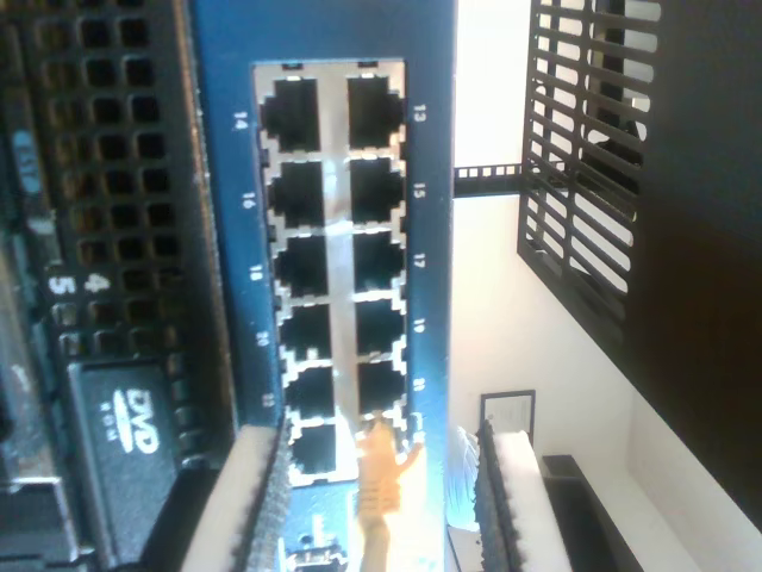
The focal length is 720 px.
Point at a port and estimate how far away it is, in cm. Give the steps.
Pixel: (376, 113)
Edges: (375, 76), (376, 147)
Size in pixels = √((376 - 375)² + (147 - 76)²) = 71 px
Physical size ≈ 1.2 cm
Depth = focal length · physical size / size in pixels = 720 · 1.2 / 71 = 12.2 cm
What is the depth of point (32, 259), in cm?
11.7
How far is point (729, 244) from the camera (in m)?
0.310
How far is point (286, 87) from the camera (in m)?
0.123
